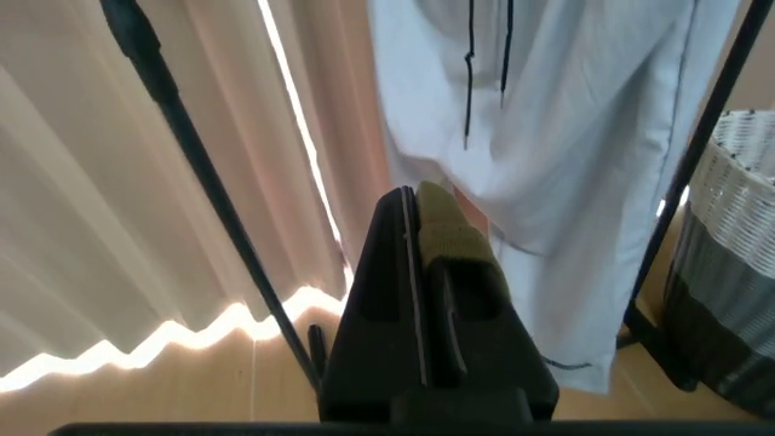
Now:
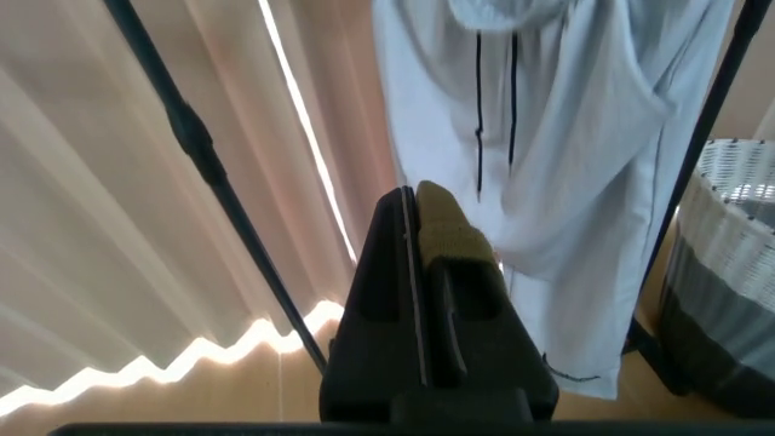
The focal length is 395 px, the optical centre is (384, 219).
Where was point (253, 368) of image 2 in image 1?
[225, 355]
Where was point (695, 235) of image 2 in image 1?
[709, 211]
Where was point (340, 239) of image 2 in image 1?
[324, 216]
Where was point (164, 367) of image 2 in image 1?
[128, 352]
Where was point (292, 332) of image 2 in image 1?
[269, 318]
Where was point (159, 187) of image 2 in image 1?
[119, 142]
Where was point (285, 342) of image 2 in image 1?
[260, 328]
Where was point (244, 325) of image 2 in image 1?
[217, 309]
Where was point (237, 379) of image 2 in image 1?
[208, 366]
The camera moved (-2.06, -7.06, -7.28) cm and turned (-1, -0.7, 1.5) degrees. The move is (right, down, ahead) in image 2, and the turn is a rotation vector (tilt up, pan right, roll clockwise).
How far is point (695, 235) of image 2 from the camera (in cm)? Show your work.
In image 1: (709, 211)
Lens distortion: small
With the camera's turn undone = (709, 211) rotated by (1, 0.7, -1.5) degrees = (717, 195)
Parallax in y = 195 - 235 = -40 px
Pixels from centre = 195 - 219 = -24 px
Depth = (focal length · move down - pixels from centre · move ahead) / parallax = (395 · (-7.06) - (-24) · (-7.28)) / (-40) = (-2788.7 - 174.72) / (-40) = -2963.42 / (-40) = 74.1 cm
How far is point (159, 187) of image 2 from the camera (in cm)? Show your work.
In image 1: (119, 142)
Lens distortion: small
With the camera's turn undone = (119, 142) rotated by (1, 0.7, -1.5) degrees = (123, 142)
Parallax in y = 142 - 187 = -45 px
Pixels from centre = 142 - 219 = -77 px
Depth = (focal length · move down - pixels from centre · move ahead) / parallax = (395 · (-7.06) - (-77) · (-7.28)) / (-45) = (-2788.7 - 560.56) / (-45) = -3349.26 / (-45) = 74.4 cm
